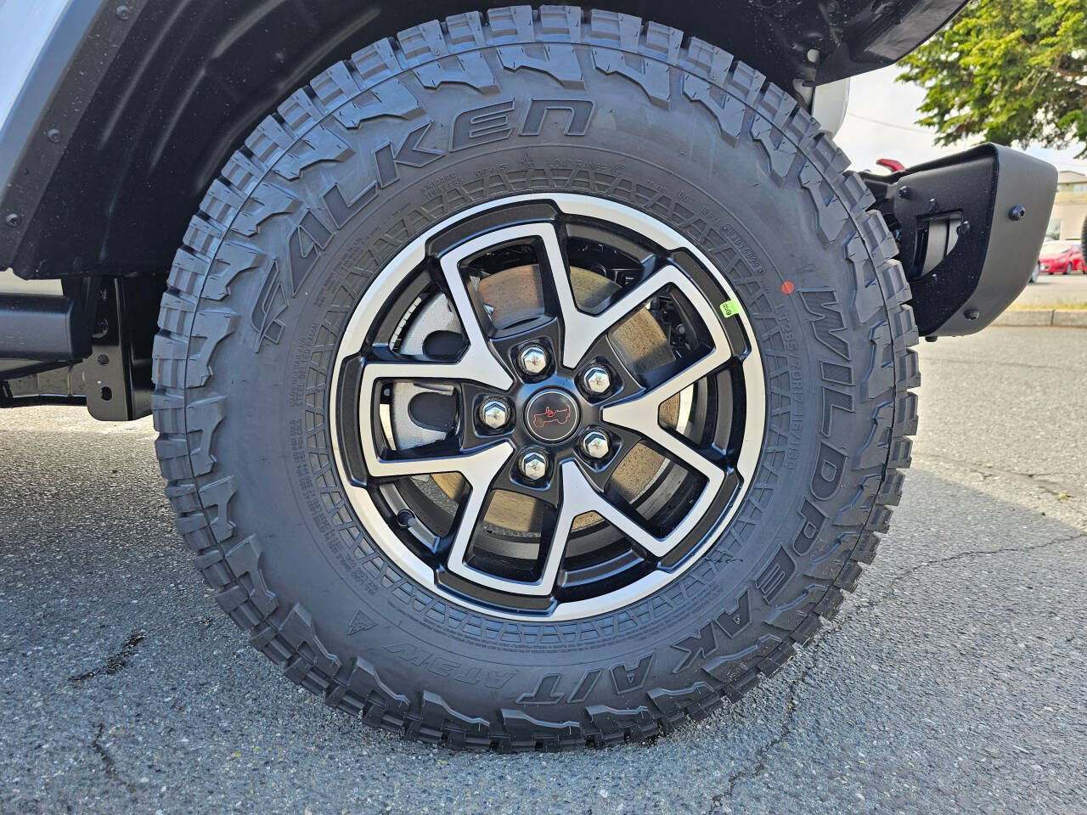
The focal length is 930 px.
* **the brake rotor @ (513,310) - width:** 31.5 centimeters
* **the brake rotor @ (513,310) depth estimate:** 101.2 centimeters
